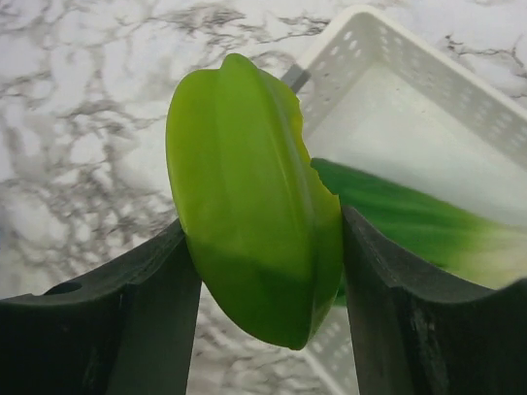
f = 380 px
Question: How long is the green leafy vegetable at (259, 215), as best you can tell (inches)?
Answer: close to 3.5 inches

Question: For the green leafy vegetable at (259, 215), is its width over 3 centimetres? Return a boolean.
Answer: true

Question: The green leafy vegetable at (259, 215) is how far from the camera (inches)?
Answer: About 4.2 inches from the camera.

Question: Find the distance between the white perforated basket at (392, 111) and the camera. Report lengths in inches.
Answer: I'd say 13.2 inches.

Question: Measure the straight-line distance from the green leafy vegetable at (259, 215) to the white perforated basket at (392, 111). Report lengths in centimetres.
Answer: The distance is about 25.7 centimetres.

